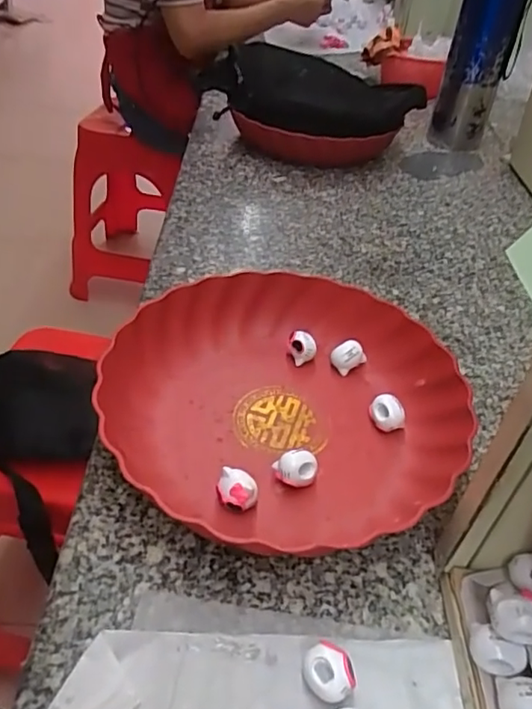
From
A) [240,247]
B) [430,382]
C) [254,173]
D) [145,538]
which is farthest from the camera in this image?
[254,173]

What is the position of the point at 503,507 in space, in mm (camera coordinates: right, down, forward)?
(116, 75, 284)

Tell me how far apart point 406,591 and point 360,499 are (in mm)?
61

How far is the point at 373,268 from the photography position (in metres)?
0.598

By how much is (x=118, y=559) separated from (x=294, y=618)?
104 mm

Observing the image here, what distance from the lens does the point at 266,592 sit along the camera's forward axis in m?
0.325

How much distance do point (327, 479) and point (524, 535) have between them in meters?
0.127

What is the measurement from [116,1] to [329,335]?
1.189 meters

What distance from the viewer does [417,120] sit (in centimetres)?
96.3

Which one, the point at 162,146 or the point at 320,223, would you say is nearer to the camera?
the point at 320,223

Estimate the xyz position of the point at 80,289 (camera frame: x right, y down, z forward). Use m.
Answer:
(-0.589, -0.208, 1.821)

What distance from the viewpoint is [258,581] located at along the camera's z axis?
1.079ft

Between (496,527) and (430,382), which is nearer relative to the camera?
(496,527)

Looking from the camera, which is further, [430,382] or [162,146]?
[162,146]

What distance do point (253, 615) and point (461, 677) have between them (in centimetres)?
10.9

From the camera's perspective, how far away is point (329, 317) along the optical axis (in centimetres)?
48.2

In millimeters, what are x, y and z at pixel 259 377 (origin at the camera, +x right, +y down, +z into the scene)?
(-5, 18, 452)

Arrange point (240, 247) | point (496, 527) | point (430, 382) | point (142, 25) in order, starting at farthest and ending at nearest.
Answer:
point (142, 25), point (240, 247), point (430, 382), point (496, 527)

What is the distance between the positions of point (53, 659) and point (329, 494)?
0.591ft

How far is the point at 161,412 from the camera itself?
1.343 feet

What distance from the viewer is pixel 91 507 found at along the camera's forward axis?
35.5 cm

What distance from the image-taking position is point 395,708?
28.3 cm

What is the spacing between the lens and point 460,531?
30.8 cm
